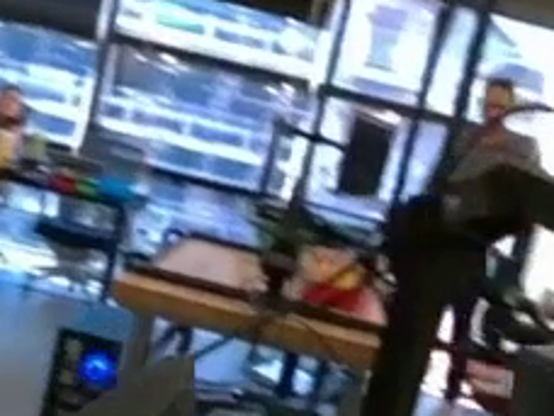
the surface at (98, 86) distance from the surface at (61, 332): 2.09 m
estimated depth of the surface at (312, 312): 2.05 m
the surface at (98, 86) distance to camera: 4.39 m
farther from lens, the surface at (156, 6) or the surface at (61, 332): the surface at (156, 6)
